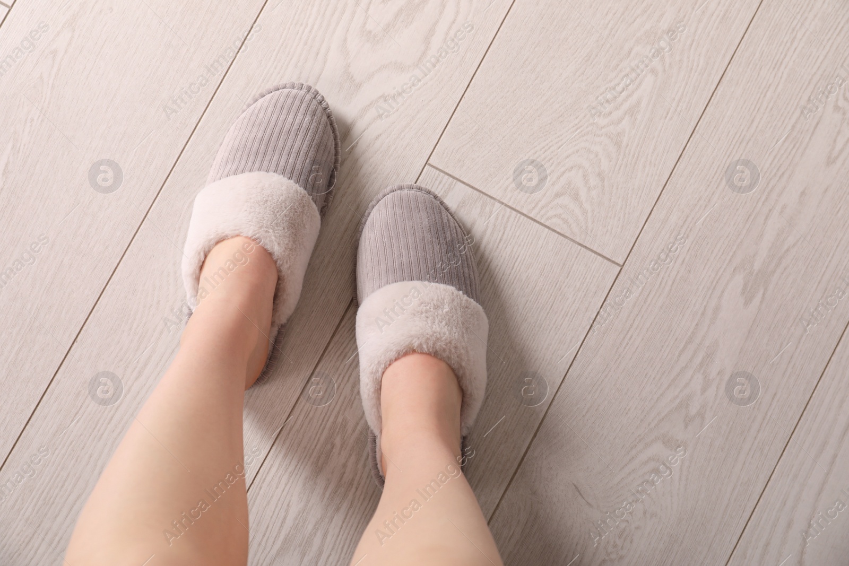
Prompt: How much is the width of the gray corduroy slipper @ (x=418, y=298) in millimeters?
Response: About 99 millimeters.

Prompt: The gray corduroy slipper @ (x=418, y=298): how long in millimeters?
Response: About 250 millimeters.

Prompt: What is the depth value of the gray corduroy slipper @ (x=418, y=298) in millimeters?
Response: About 532 millimeters.

